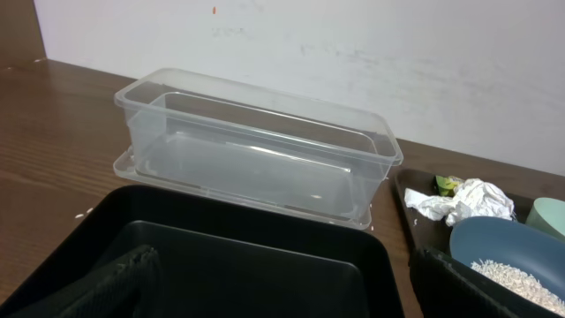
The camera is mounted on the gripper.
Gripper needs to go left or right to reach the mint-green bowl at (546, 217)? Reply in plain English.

From the hand's current position, the mint-green bowl at (546, 217) is to the right.

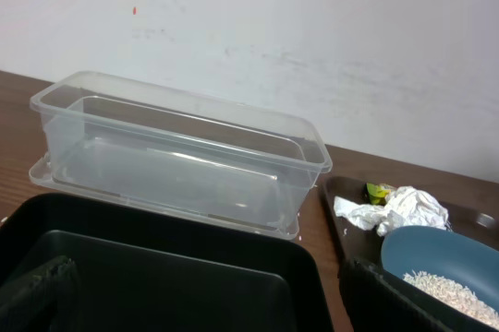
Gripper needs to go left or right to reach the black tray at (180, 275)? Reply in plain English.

From the hand's current position, the black tray at (180, 275) is to the left.

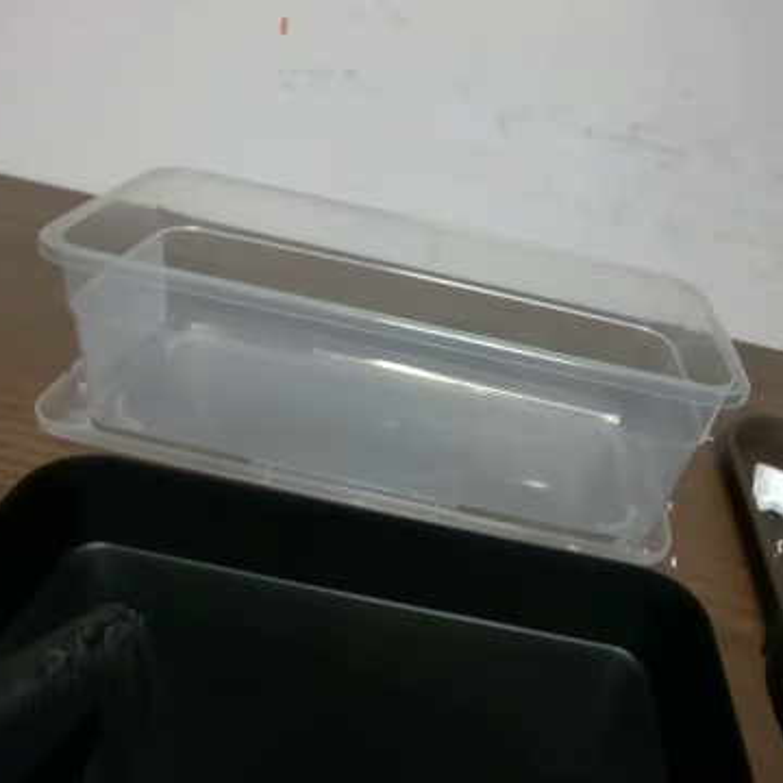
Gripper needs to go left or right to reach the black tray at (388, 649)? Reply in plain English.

From the hand's current position, the black tray at (388, 649) is to the left.

